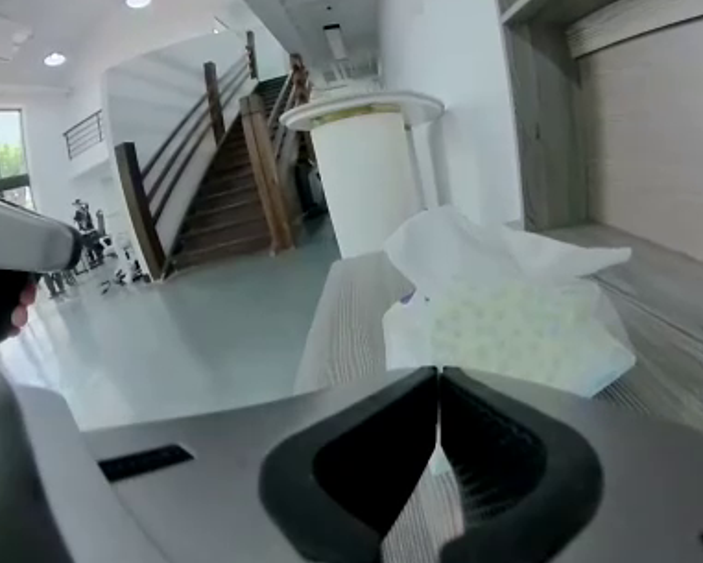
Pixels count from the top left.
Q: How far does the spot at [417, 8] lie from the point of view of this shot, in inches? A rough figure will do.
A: 40 inches
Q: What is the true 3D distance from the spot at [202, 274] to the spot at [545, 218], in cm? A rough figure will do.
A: 292 centimetres
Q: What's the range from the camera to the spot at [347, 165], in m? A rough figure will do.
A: 0.75 metres
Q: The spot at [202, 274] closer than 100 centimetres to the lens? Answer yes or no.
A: no
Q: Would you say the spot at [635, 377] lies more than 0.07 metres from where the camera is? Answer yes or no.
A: yes
